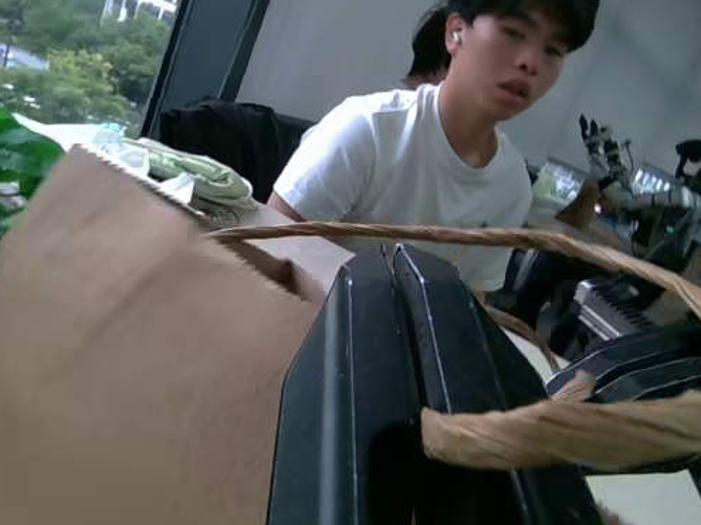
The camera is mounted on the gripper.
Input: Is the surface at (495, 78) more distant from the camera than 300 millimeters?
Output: yes
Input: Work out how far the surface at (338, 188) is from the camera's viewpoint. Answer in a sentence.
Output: The surface at (338, 188) appears at a camera distance of 878 millimeters.
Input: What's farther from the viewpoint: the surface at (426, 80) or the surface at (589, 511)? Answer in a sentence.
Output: Between the surface at (426, 80) and the surface at (589, 511), the object deeper in the scene is the surface at (426, 80).
